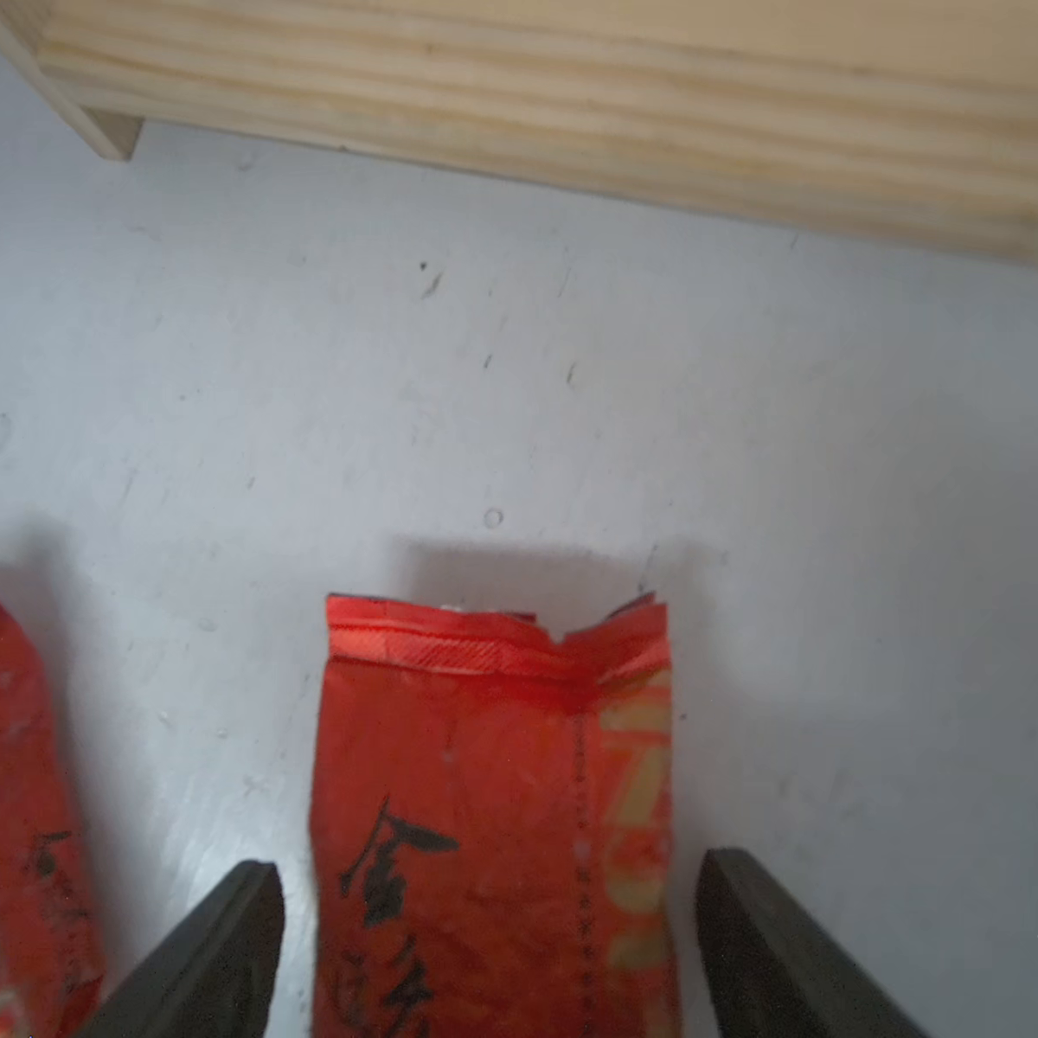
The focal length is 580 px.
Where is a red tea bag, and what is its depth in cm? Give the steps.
Pixel: (494, 737)
Edge pixels: (310, 817), (669, 816)
Size in the image = √((669 − 310)² + (817 − 816)²) = 359 px
Physical size ≈ 5.1 cm
Distance from the camera = focal length × physical size / size in the image = 580 × 5.1 / 359 = 8.2 cm
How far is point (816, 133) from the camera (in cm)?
9.1
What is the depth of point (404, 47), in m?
0.103
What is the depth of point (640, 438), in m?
0.110
